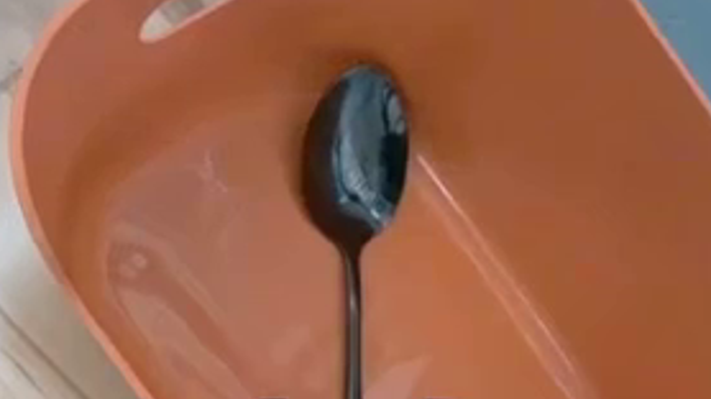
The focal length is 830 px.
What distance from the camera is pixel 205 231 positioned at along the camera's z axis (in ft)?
1.016

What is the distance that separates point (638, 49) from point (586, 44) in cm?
1.7

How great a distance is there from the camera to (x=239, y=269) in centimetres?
31.1

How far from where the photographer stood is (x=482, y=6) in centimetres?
29.7

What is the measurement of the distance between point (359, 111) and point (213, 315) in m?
0.095

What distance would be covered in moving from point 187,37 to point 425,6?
0.094m

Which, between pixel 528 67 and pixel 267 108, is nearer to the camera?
pixel 528 67

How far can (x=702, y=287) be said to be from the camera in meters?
0.294

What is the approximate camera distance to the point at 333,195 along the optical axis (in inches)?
12.54

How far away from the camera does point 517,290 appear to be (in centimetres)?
35.2

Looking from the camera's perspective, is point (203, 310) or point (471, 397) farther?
point (471, 397)

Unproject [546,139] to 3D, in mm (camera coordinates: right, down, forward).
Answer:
(67, -21, 310)

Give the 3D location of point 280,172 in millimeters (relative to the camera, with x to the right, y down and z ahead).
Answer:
(-30, -10, 328)

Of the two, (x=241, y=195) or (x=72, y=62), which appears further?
(x=241, y=195)

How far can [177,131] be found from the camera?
1.004ft

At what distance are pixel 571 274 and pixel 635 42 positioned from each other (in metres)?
0.101

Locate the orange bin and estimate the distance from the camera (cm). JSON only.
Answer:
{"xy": [653, 295], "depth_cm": 31.1}

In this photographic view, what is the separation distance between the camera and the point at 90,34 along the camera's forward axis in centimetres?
20.6
